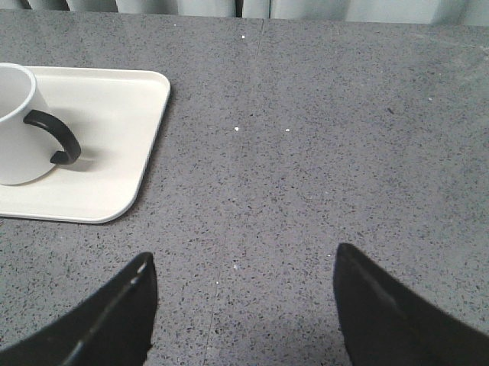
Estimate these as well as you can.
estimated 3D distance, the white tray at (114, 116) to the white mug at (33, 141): 0.107 meters
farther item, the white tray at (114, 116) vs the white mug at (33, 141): the white tray
